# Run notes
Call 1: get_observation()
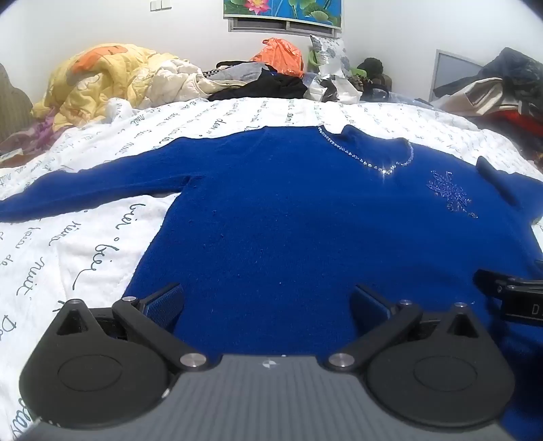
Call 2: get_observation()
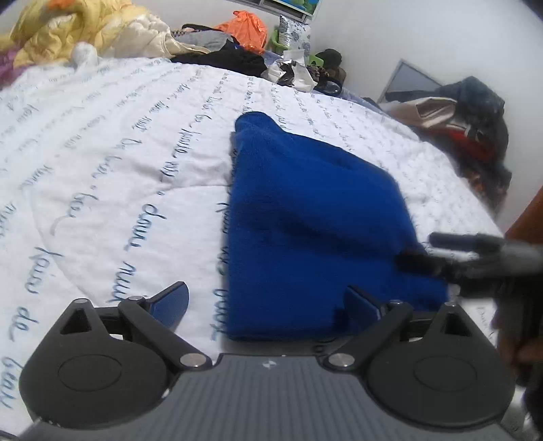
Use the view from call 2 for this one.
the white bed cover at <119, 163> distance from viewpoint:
0.2 m
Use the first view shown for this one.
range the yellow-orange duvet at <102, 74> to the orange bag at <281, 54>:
1.1 m
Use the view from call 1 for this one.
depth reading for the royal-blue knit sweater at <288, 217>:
0.2 m
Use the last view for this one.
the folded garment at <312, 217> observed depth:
0.2 m
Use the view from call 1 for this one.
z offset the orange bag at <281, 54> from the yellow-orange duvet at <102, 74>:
0.7 m
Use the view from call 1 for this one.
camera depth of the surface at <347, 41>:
2.0 m
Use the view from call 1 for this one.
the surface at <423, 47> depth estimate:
1.6 m
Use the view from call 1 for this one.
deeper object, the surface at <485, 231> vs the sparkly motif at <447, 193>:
the sparkly motif at <447, 193>
